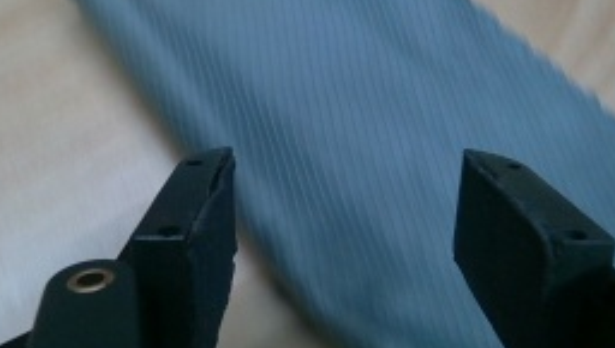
What's the distance from my viewpoint to the point at [299, 147] (cm)? Digits only.
14.7
Tell me how far into the scene the point at [587, 68] sits, measured from the camera. Give it in cm. Digits only.
17.7
What depth would a depth sensor at the camera report for the point at [174, 154] (cm)? Digits only.
14.0
The cloth near [351, 54]: more than 25 centimetres from the lens or not? Reply YES or NO.
NO
